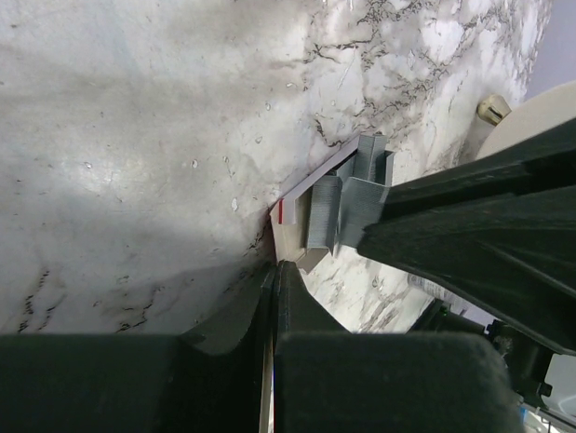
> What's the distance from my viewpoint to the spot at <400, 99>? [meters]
about 0.207 meters
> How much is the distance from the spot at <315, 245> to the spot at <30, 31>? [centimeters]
about 12.3 centimeters
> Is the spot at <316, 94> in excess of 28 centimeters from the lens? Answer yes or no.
no
